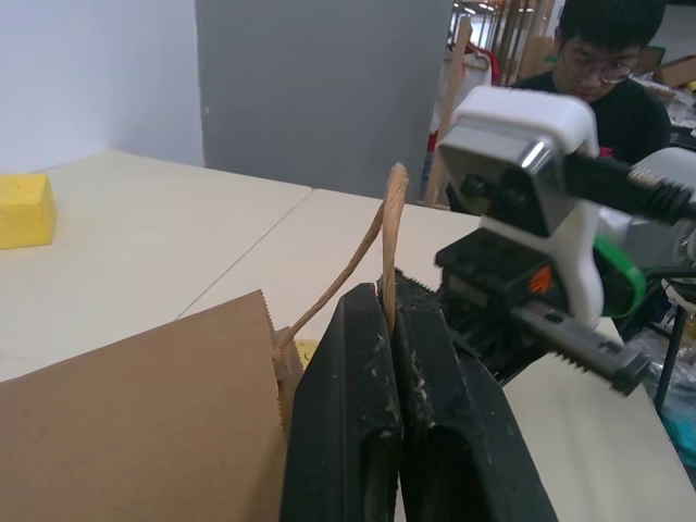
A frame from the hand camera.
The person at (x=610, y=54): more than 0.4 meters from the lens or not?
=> Yes
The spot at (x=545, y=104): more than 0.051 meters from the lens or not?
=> Yes
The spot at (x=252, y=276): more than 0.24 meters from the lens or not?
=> Yes
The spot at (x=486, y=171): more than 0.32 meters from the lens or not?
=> No
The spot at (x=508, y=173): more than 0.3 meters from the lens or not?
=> No
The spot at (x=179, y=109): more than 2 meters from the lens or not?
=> No
